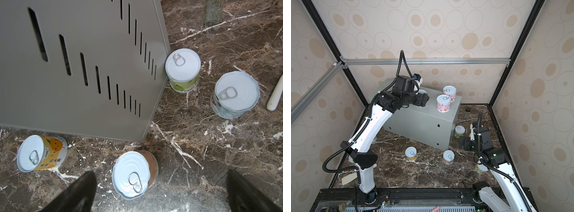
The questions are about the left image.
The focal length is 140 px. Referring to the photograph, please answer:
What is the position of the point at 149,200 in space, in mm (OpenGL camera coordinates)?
(20, -184, -291)

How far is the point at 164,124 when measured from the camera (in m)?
0.319

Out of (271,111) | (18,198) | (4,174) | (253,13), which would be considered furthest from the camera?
(4,174)

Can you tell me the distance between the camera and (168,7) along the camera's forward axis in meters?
0.407

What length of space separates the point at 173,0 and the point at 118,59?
1.259 ft

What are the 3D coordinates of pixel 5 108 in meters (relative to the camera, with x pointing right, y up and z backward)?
(-0.079, -0.001, -0.094)

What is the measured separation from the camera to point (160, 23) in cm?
22.0

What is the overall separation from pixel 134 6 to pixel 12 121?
0.498 feet

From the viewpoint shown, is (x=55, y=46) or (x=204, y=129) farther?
(x=204, y=129)

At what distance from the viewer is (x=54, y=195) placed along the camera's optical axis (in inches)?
14.77

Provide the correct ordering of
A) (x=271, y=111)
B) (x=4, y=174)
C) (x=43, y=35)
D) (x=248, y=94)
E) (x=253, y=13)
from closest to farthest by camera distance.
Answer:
(x=43, y=35) → (x=248, y=94) → (x=271, y=111) → (x=253, y=13) → (x=4, y=174)

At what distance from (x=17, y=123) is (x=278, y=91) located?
38.6cm

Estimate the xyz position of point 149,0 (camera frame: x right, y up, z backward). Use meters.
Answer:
(0.011, 0.133, -0.176)

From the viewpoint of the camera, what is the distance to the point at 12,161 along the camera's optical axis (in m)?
0.454

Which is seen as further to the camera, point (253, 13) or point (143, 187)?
point (253, 13)

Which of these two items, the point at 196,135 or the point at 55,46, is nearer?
the point at 55,46

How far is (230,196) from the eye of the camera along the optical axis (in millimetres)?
83

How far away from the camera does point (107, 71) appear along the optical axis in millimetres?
156

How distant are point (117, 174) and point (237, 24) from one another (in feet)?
1.432

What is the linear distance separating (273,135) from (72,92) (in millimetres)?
342

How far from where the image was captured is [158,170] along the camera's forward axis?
299 millimetres

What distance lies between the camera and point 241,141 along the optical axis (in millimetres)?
252

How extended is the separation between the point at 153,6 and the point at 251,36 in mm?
277
